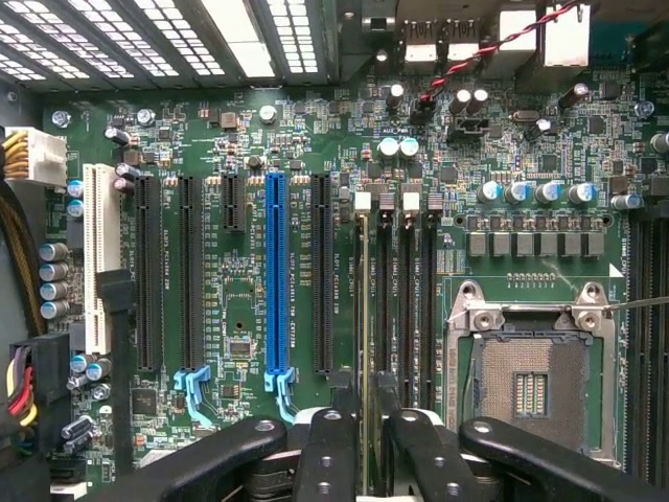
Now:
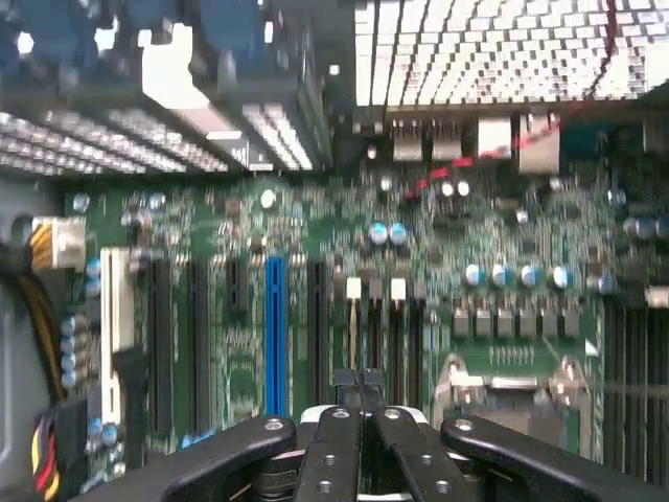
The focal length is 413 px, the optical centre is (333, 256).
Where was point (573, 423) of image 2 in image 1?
[596, 349]
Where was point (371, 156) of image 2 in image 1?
[381, 60]
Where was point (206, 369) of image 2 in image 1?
[200, 299]
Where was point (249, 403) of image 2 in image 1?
[247, 336]
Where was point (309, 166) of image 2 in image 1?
[315, 70]
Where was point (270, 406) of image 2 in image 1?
[270, 338]
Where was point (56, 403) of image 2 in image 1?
[35, 336]
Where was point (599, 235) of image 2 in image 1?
[625, 149]
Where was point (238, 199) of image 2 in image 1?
[235, 112]
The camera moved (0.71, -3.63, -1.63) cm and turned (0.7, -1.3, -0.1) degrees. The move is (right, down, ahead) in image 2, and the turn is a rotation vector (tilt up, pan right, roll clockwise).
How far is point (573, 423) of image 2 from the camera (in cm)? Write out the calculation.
Match in image 1: (596, 349)
Lens distortion: small
Without the rotation = (596, 349) rotated by (-0.7, 1.3, 0.1) degrees = (610, 356)
Disparity in y = 356 - 423 = -67 px
Pixels from centre = 356 - 256 = 100 px
Depth = (focal length · move down - pixels from centre · move ahead) / disparity = (413 · (-3.63) - 100 · (-1.63)) / (-67) = (-1499.19 - (-163)) / (-67) = -1336.19 / (-67) = 19.9 cm
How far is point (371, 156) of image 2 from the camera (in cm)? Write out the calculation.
Match in image 1: (381, 60)
Lens distortion: small
Without the rotation = (381, 60) rotated by (-0.7, 1.3, 0.1) degrees = (391, 66)
Disparity in y = 66 - 156 = -90 px
Pixels from centre = 66 - 256 = -190 px
Depth = (focal length · move down - pixels from centre · move ahead) / disparity = (413 · (-3.63) - (-190) · (-1.63)) / (-90) = (-1499.19 - 309.7) / (-90) = -1808.89 / (-90) = 20.1 cm
